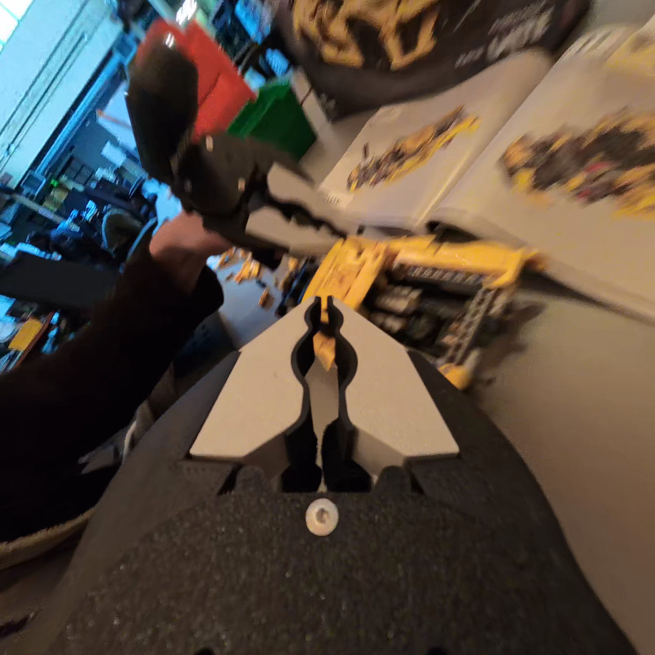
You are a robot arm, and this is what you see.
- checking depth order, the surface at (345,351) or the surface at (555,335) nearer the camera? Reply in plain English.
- Looks like the surface at (345,351).
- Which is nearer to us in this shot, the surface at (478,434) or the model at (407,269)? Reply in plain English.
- That's the surface at (478,434).
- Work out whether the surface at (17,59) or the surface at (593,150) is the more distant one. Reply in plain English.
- The farther one is the surface at (17,59).
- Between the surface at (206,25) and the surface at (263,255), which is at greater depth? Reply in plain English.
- The surface at (206,25) sits farther back.
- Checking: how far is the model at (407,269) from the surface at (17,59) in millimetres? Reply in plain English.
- Just about 7475 millimeters.
